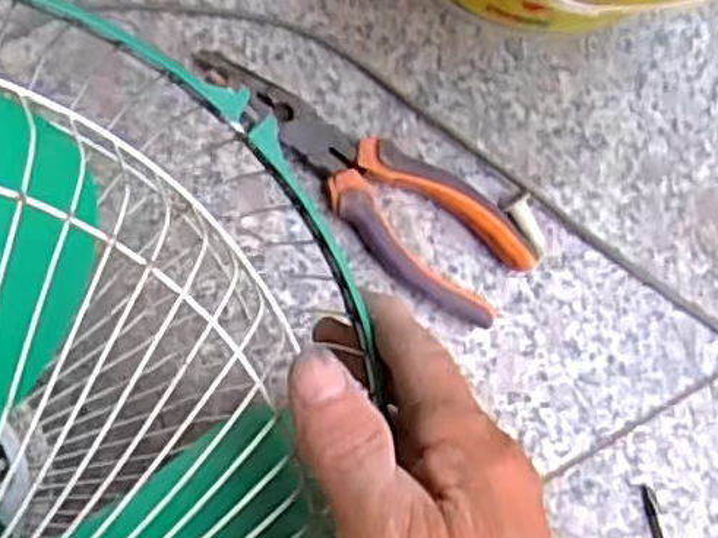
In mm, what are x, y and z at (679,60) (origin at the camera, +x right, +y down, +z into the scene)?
(160, -104, 435)

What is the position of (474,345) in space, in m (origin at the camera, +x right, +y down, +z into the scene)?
(0.057, 0.038, 0.424)

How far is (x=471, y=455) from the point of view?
242 millimetres

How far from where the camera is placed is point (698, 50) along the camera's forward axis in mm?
436

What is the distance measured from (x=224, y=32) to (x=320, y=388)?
22.5 centimetres

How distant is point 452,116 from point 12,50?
8.16 inches

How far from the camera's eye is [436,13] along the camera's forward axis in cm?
41.8

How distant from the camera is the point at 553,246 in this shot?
428 millimetres

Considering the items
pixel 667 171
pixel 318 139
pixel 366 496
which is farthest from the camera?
pixel 667 171

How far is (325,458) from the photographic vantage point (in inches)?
9.13

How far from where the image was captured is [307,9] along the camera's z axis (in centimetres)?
40.8

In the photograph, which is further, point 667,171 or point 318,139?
point 667,171

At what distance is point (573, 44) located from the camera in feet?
1.400

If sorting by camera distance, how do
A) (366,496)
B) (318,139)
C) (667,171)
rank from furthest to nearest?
(667,171), (318,139), (366,496)

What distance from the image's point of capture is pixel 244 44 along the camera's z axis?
403 millimetres

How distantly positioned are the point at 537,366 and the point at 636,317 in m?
0.056

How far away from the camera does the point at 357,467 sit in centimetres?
22.9

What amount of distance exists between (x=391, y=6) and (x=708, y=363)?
0.240 meters

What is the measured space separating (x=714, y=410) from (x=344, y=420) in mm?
280

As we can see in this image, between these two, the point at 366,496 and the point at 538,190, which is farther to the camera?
the point at 538,190

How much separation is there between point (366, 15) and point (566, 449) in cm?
23.5

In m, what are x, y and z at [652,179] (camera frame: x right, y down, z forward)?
(0.147, -0.045, 0.435)

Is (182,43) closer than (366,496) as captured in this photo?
No
